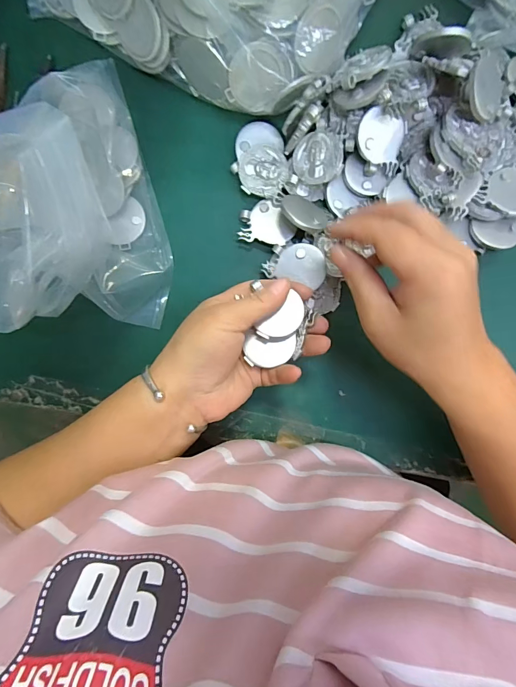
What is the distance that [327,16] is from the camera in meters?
0.236

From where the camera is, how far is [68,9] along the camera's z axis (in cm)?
27.3

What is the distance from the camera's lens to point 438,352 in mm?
204

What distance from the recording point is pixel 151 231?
297 mm

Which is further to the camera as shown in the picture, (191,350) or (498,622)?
(191,350)

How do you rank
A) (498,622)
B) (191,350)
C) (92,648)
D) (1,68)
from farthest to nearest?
(1,68) > (191,350) > (498,622) > (92,648)

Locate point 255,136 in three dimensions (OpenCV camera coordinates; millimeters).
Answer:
(-2, -166, 290)

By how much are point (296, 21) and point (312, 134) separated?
0.067 m

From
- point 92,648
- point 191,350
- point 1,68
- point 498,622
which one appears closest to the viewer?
point 92,648

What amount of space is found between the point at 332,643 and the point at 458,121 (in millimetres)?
330

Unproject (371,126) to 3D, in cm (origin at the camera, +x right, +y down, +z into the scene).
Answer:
(8.5, -16.3, 27.2)

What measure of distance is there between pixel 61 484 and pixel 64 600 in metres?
0.091

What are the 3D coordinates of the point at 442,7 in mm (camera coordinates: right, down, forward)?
(149, -271, 292)

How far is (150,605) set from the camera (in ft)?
0.468

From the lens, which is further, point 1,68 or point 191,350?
point 1,68

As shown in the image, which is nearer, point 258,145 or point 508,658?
point 508,658

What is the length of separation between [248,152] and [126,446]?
23.8 cm

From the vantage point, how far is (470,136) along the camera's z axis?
0.886 feet

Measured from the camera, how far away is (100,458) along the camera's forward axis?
0.223m

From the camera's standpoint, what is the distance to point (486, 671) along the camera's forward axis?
5.21 inches

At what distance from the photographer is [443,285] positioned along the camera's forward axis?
190 millimetres

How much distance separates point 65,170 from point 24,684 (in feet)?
0.655

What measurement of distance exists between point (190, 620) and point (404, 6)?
440 mm
